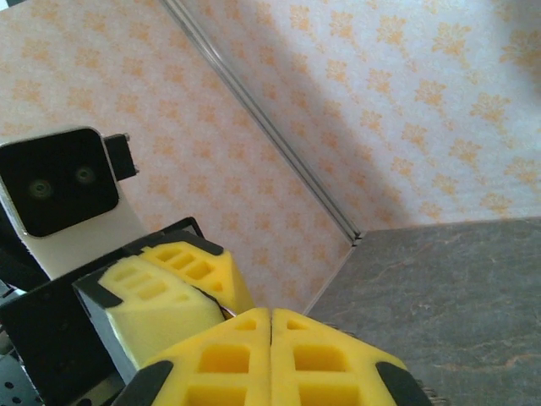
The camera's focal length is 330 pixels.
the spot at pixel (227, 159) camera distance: 33.8 in.
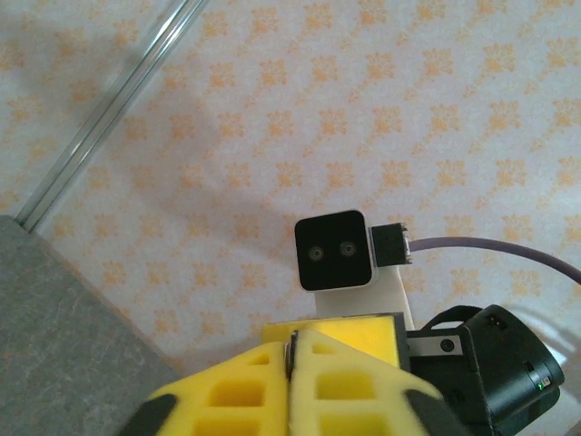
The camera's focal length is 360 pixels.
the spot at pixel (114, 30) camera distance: 22.6 in.
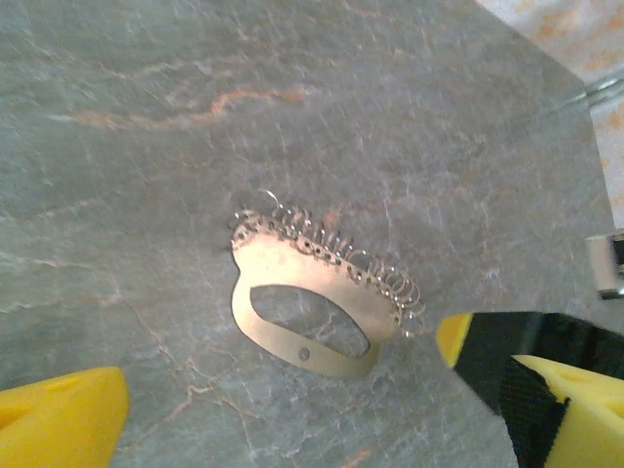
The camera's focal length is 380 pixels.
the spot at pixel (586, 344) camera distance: 7.6 in.
